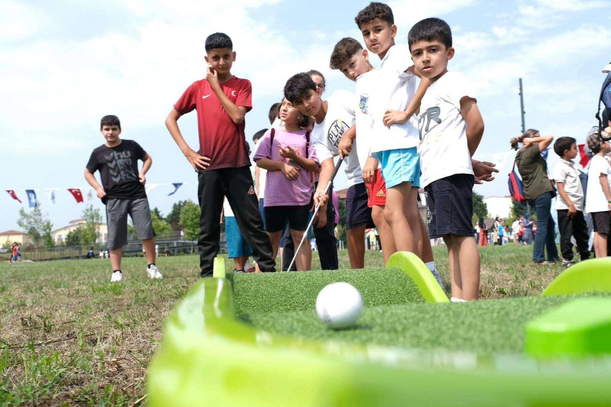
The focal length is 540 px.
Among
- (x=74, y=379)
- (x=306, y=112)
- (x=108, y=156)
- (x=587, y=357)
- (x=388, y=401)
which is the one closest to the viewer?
(x=388, y=401)

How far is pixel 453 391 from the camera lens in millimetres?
734

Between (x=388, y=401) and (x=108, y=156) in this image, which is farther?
(x=108, y=156)

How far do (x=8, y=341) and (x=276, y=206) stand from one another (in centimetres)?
260

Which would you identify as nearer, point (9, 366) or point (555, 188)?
point (9, 366)

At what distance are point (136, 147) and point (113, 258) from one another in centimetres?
152

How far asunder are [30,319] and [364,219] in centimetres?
267

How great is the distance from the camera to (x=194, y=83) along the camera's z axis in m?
4.74

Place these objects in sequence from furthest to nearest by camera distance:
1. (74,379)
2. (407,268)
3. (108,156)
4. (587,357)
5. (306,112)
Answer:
(108,156) → (306,112) → (407,268) → (74,379) → (587,357)

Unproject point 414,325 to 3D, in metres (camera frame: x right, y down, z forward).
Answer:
(0.28, 0.32, 1.41)

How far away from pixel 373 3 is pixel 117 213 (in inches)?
174

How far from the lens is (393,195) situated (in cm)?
364

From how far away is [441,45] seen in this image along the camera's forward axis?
132 inches

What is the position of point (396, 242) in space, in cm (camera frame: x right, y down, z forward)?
(61, 26, 365)

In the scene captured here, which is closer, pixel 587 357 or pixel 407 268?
pixel 587 357

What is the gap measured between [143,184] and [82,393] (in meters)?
5.28

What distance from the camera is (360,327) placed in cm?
143

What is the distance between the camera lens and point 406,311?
64.2 inches

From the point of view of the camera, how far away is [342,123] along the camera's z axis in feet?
15.9

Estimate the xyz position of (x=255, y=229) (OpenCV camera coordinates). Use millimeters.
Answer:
(-422, 218, 4574)

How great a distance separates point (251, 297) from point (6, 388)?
1120 mm

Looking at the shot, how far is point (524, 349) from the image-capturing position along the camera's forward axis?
3.65 feet

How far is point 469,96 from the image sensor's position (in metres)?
3.16
